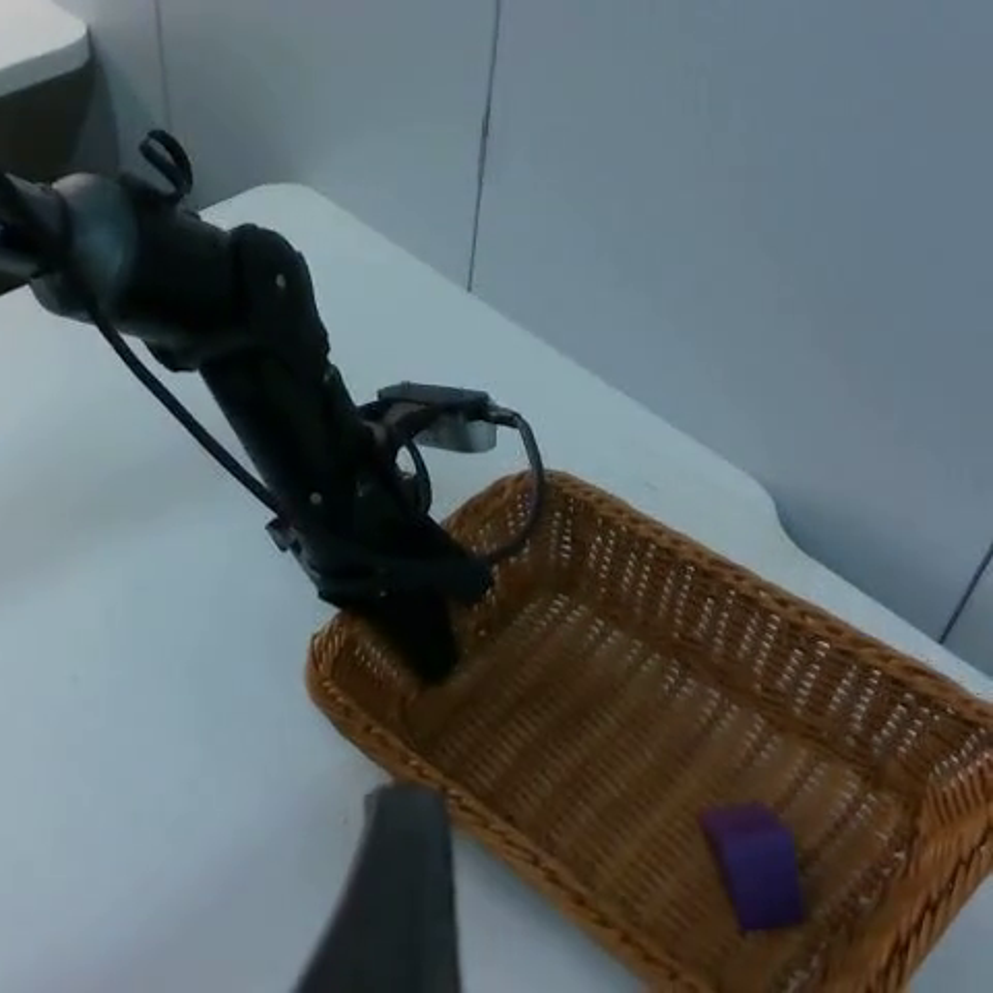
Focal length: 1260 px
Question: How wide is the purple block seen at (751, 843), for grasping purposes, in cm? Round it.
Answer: Just about 4 cm.

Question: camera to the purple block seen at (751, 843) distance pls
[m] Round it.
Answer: 0.59 m, roughly.

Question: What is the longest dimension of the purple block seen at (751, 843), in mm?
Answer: Roughly 58 mm at its longest.

